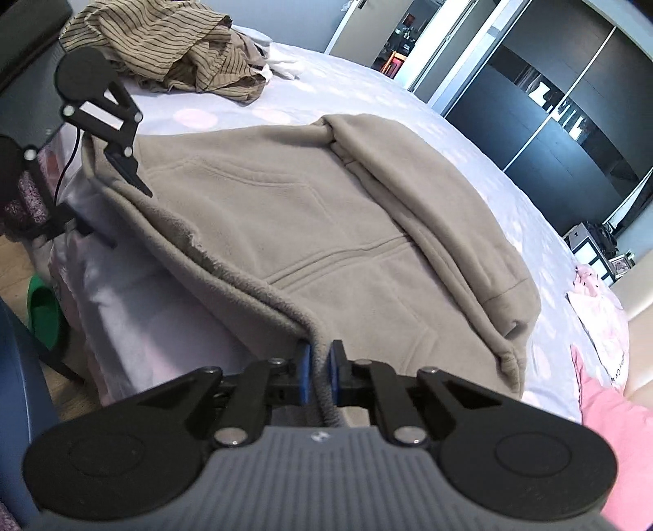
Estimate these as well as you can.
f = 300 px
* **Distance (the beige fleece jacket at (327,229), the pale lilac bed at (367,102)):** 74.4 cm.
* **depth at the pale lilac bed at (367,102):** 86.4 cm.
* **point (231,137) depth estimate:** 36.3 cm.
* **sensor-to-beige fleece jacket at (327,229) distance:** 33.5 cm.
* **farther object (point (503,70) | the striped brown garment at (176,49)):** Point (503,70).
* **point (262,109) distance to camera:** 49.0 cm.
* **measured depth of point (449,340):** 31.7 cm.
